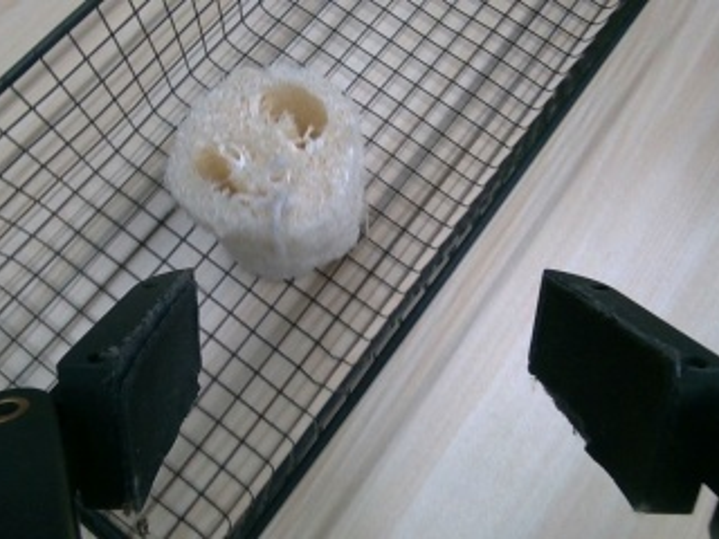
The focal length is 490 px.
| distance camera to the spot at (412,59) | 0.25 m. |
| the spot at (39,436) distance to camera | 0.06 m. |
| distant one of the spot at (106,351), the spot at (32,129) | The spot at (32,129). |
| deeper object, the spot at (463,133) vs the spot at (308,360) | The spot at (463,133). |
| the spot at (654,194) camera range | 0.25 m. |
